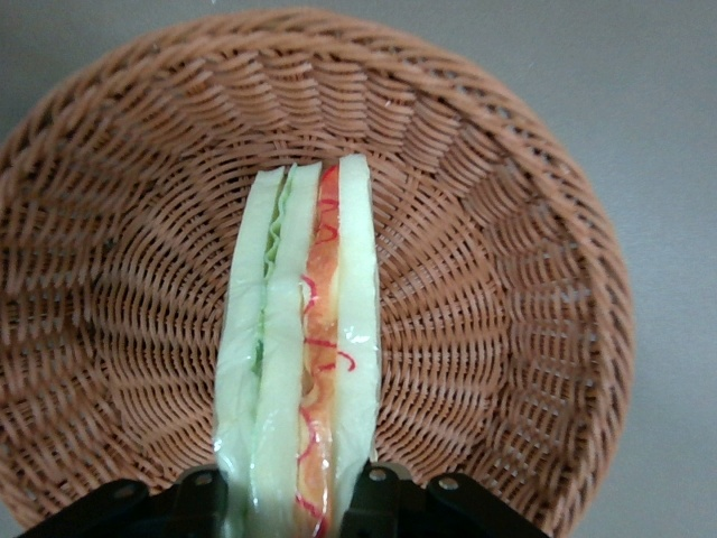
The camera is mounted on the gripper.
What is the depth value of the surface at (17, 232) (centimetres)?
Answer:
~18.2 centimetres.
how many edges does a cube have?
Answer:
twelve edges
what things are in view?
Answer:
a wrapped sandwich, a woven basket, black gripper fingers, a grey surface
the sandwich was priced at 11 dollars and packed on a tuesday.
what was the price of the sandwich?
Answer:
the sandwich was priced at 11 dollars.
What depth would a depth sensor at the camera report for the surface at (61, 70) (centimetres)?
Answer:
~21.3 centimetres.
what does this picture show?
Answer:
it shows a gripper with a plastic-wrapped sandwich over a brown wicker basket.
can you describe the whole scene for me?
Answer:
a sandwich in clear wrap is held between two black gripper fingers above a round brown woven basket. the sandwich has white bread with green and orange-red layers in it. the basket sits on a plain grey surface.
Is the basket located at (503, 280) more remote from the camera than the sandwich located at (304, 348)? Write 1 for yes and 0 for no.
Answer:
1
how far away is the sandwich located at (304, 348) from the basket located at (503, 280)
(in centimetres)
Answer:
~12.5 centimetres.
